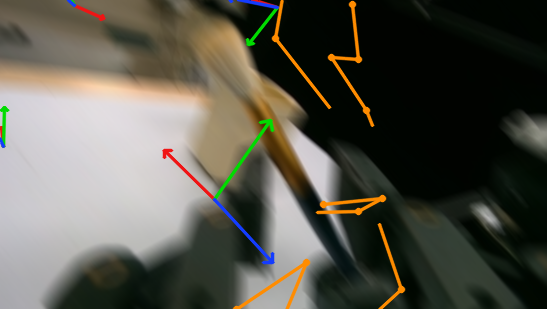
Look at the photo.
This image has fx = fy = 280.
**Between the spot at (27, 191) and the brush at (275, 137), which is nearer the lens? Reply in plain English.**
Between the spot at (27, 191) and the brush at (275, 137), the nearer to the camera turns out to be the brush at (275, 137).

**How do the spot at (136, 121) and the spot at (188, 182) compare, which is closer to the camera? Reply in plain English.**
Between the spot at (136, 121) and the spot at (188, 182), the lens is nearest to the spot at (188, 182).

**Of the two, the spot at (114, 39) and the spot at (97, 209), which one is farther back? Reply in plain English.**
Of the spot at (114, 39) and the spot at (97, 209), the more distant from the viewpoint is the spot at (114, 39).

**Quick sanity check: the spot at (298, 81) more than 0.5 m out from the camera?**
Yep

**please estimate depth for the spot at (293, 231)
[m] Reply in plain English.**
The range from the camera to the spot at (293, 231) is 0.305 m.

